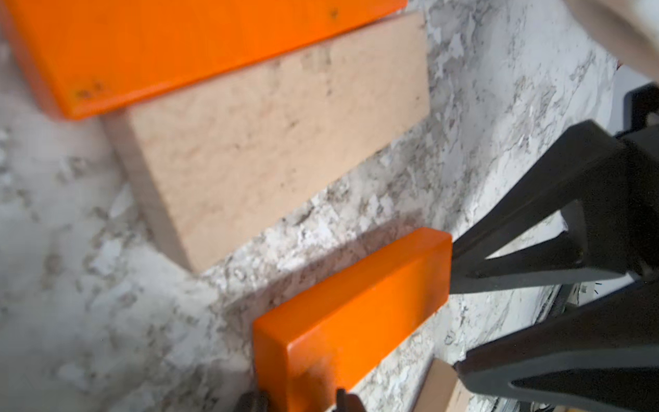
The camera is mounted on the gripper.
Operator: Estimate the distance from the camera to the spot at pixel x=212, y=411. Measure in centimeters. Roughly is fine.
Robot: It's 9 cm away.
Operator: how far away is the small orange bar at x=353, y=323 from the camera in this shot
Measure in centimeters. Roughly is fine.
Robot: That's 10 cm.
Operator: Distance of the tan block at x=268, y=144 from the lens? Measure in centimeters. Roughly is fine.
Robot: Depth: 7 cm.
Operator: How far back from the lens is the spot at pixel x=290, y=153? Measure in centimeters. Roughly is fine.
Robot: Roughly 7 cm.
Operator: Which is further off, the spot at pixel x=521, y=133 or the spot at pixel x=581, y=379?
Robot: The spot at pixel x=521, y=133.
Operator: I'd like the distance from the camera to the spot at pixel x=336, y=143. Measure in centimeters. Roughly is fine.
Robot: 9 cm from the camera.
